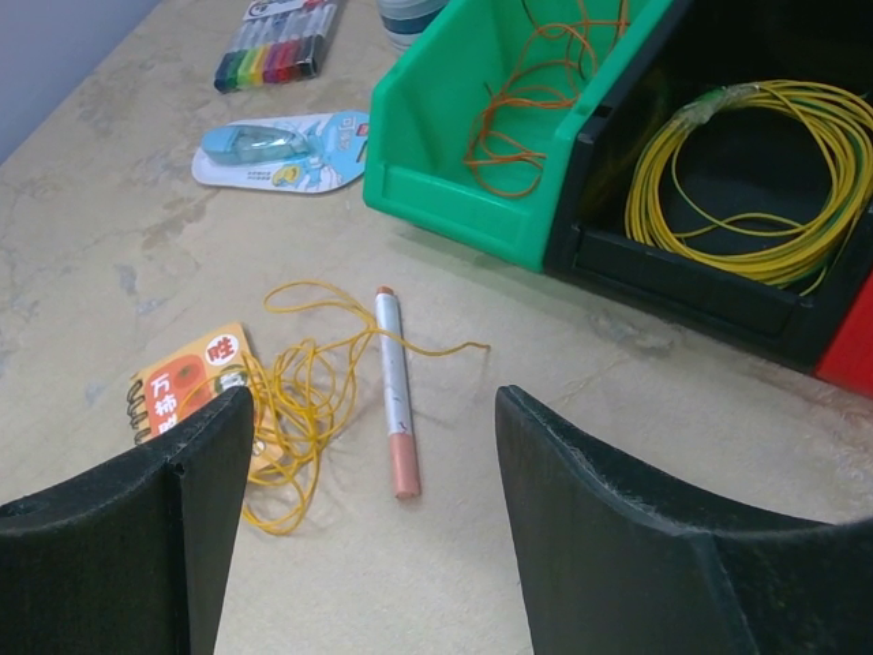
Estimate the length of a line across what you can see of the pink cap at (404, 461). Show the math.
True size ≈ 3.2 cm
Edges: (401, 433), (408, 499)
Size in pixels = √((408 - 401)² + (499 - 433)²) = 66 px
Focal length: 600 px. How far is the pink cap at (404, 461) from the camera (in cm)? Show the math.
Distance from the camera = focal length · true size / size in pixels = 600 · 3.2 / 66 = 29.1 cm
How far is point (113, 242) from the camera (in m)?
0.47
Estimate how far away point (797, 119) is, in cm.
31.3
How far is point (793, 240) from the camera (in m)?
0.27
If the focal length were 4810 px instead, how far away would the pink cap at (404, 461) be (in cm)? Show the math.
Distance from the camera = focal length · true size / size in pixels = 4810 · 3.2 / 66 = 233.2 cm
